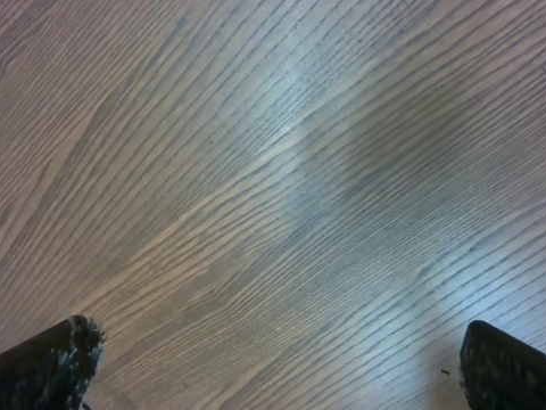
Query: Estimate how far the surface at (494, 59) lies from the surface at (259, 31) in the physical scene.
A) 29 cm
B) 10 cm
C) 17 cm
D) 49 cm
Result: C
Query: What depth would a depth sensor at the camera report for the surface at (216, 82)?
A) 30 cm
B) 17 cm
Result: A
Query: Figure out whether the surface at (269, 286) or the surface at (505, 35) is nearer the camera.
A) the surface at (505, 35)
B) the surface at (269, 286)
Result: A
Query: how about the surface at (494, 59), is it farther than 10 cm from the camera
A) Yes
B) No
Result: A
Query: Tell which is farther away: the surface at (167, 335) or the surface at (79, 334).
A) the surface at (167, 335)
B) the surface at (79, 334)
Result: A
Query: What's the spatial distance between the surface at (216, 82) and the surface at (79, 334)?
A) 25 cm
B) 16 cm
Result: A
